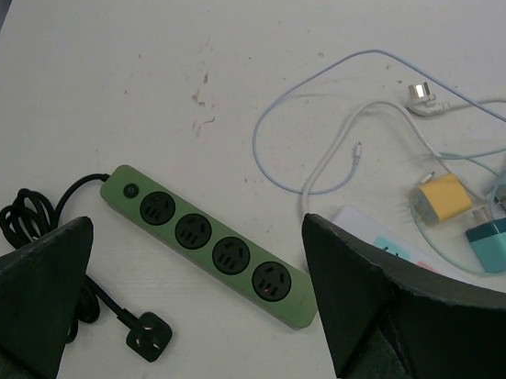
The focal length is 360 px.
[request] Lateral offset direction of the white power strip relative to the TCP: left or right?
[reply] right
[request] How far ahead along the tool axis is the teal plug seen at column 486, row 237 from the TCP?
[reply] roughly 9.0 cm
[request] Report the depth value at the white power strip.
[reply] roughly 35.6 cm
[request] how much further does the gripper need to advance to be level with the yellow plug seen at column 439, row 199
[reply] roughly 13.2 cm
